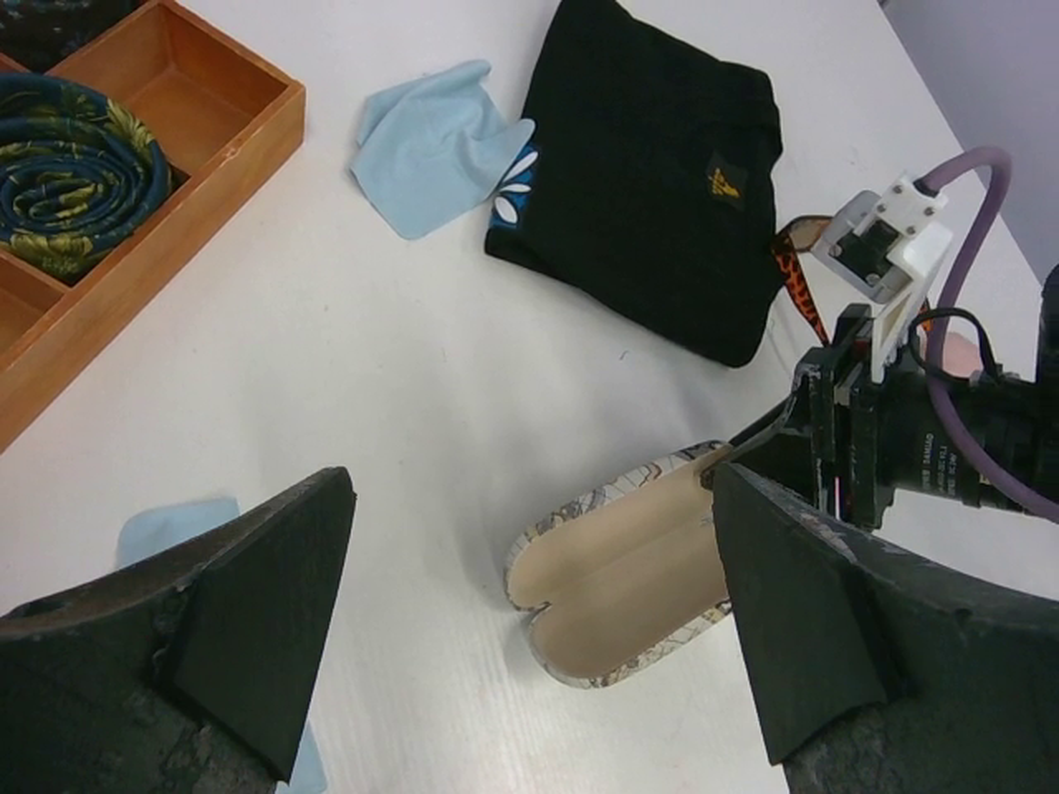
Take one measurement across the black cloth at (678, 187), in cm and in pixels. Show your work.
Actual span ≈ 21.3 cm
Edge pixels: (523, 113), (772, 232)
Apparent span = √((772 − 523)² + (232 − 113)²) = 276 px
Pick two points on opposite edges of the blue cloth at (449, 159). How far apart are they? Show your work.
Actual span ≈ 9.6 cm
Edge pixels: (405, 84), (476, 204)
Apparent span = √((476 − 405)² + (204 − 84)²) = 139 px
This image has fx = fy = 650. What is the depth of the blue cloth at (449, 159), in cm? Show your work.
Distance = focal length × actual span / apparent span = 650 × 9.6 / 139 = 44.9 cm
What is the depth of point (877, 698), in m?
0.08
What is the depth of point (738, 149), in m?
0.52
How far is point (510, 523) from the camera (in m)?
0.36
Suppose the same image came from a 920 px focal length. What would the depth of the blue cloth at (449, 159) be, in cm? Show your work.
Distance = focal length × actual span / apparent span = 920 × 9.6 / 139 = 63.5 cm
